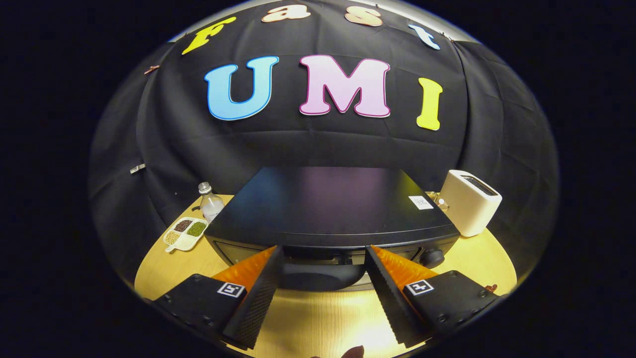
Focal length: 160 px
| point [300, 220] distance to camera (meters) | 0.187 |
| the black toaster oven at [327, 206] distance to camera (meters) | 0.213 |
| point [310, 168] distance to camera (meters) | 0.329 |
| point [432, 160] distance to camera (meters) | 0.660 |
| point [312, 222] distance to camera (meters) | 0.184 |
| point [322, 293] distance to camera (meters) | 0.243 |
